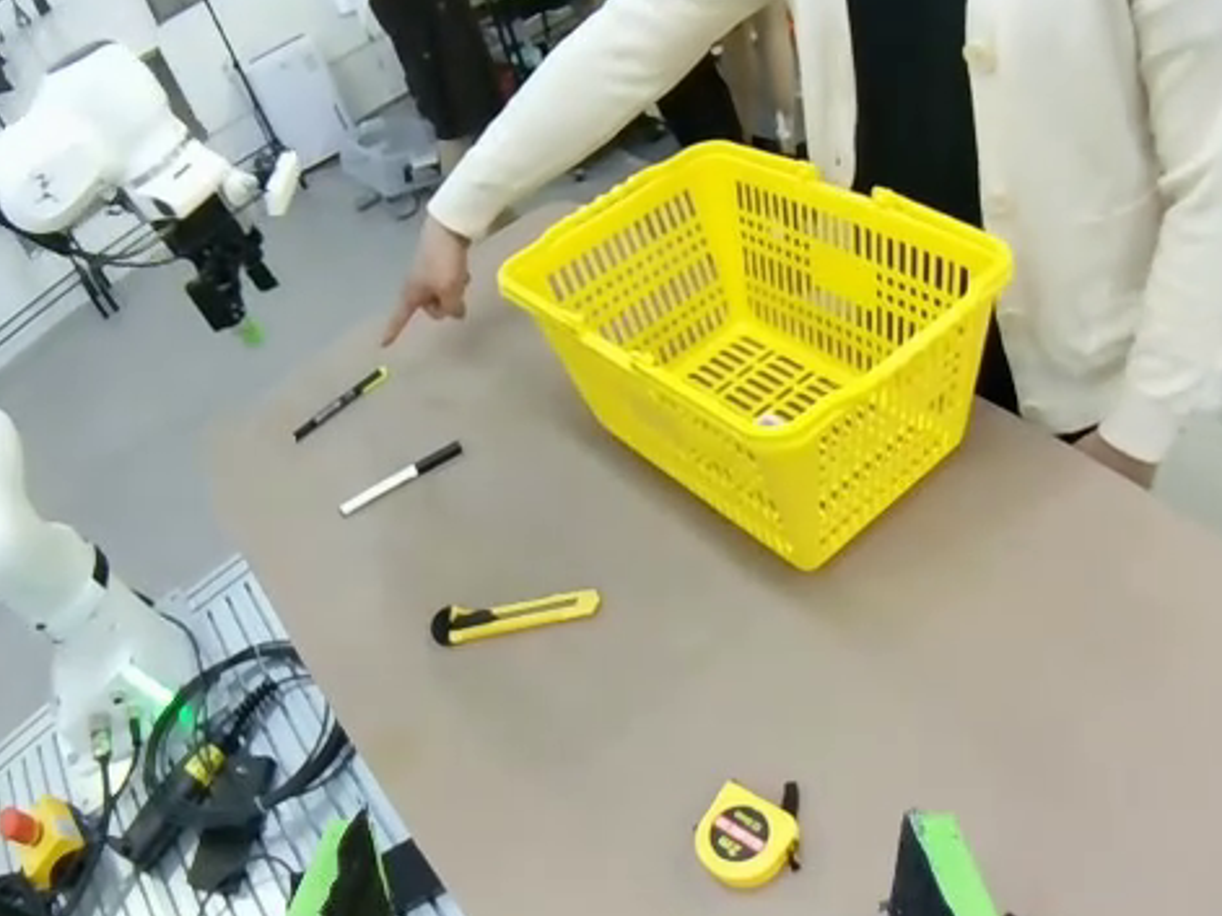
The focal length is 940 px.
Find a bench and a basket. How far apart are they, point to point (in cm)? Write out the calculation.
Bench: pixel (1044, 675), depth ≈ 60.7 cm
Basket: pixel (758, 336), depth ≈ 90.1 cm
Gap in the image plane ≈ 33.5 cm
Depth gap = 90.1 − 60.7 = 29.4 cm
Distance = √(gap in the image plane² + depth gap²) = √(33.5² + 29.4²) = 44.6 cm
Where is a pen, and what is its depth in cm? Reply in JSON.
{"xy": [338, 406], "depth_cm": 103.6}
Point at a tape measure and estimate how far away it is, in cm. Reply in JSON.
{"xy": [748, 839], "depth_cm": 57.1}
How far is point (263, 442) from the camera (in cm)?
103.7
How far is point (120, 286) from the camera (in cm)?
378.2
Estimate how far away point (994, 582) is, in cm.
66.5
